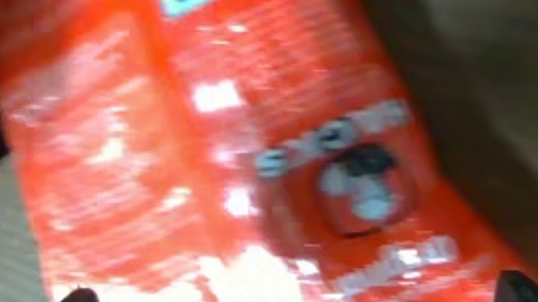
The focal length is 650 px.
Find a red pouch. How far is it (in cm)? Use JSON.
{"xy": [241, 199], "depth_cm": 13.6}
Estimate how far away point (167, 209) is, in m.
0.143
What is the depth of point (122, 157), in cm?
14.7
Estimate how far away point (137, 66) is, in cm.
14.4
